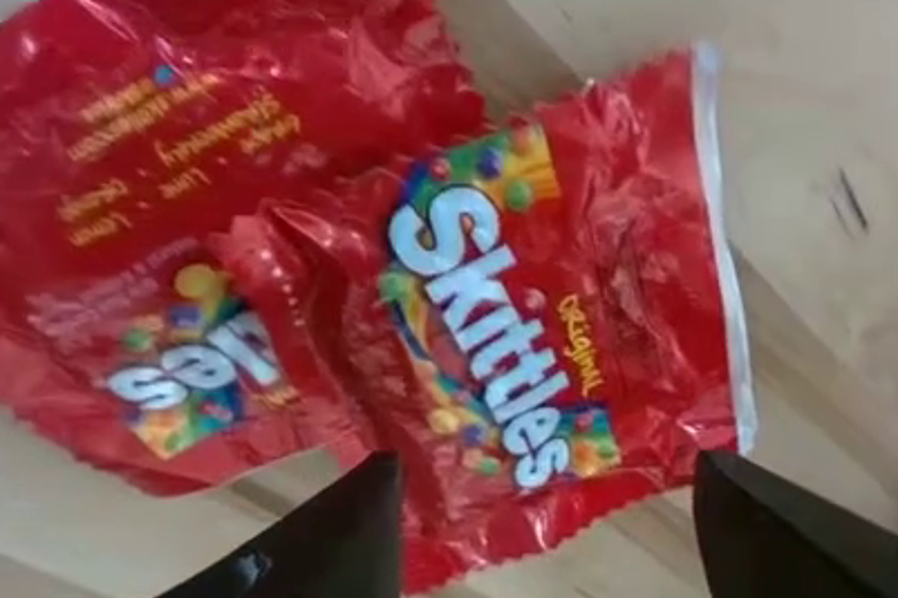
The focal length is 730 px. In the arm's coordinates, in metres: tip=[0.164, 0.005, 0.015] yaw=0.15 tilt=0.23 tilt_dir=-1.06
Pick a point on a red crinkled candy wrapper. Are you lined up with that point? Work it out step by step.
Red crinkled candy wrapper: at (491, 292)
Spot straight below the gripper: (557, 422)
Offset right in the picture: about -0.011 m
Offset up in the picture: about 0.026 m
Picture right, in the arm's axes = (cos(yaw), sin(yaw)) = (cos(0.15), sin(0.15)) = (0.989, 0.149)
Picture up, in the arm's axes = (-sin(yaw), cos(yaw)) = (-0.149, 0.989)
Move = offset right * picture right + offset up * picture up = -0.011 * (0.989, 0.149) + 0.026 * (-0.149, 0.989) = (-0.015, 0.024) m
Goal = tip + move = (0.164, 0.005) + (-0.015, 0.024) = (0.149, 0.029) m
Length of the move = sqrt((-0.015)^2 + 0.024^2) = 0.028 m
Lined up (within 0.02 m)? 0.028 >= 0.02, so no
